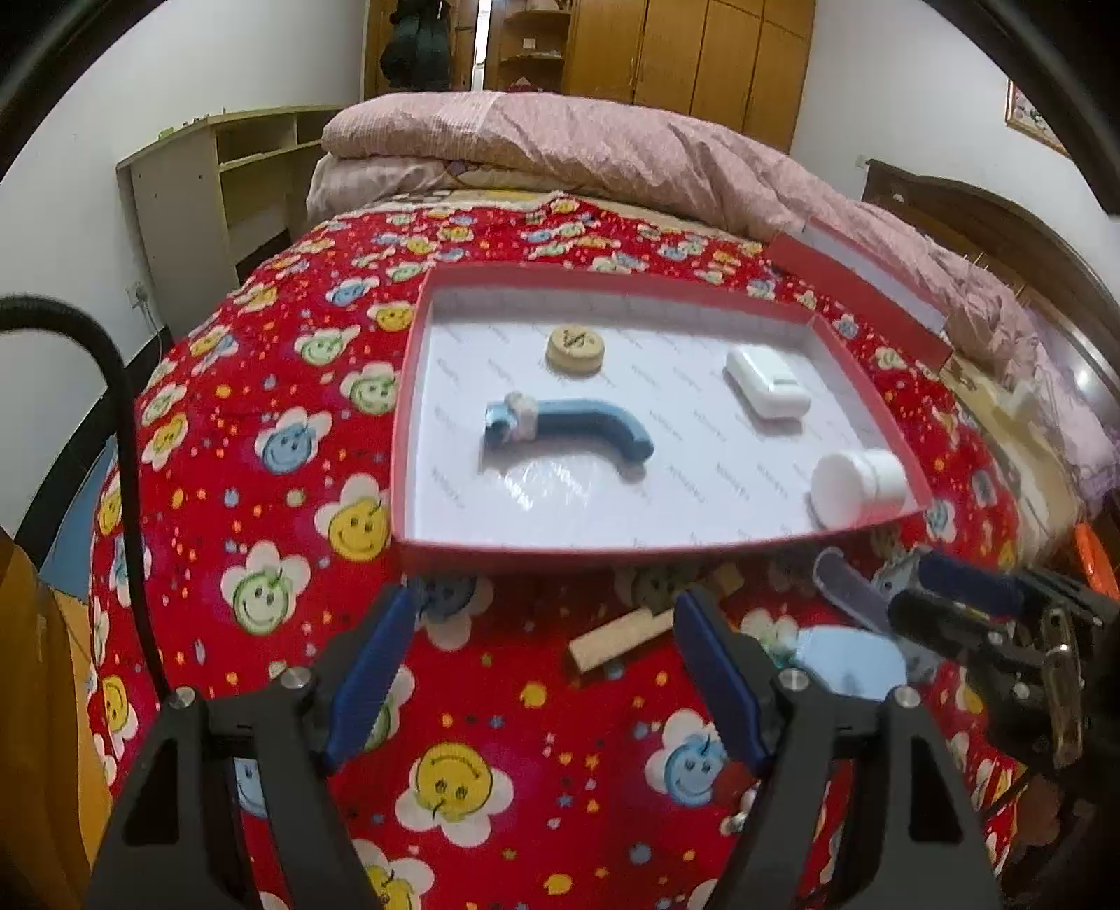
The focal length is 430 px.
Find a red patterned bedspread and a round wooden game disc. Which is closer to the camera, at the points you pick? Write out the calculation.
Red patterned bedspread: at (266, 418), depth ≈ 18.6 cm
Round wooden game disc: at (577, 348), depth ≈ 21.8 cm
Compare the depths: 18.6 < 21.8
Answer: red patterned bedspread
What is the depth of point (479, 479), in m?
0.179
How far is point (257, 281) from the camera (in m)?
0.302
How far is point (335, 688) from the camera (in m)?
0.070
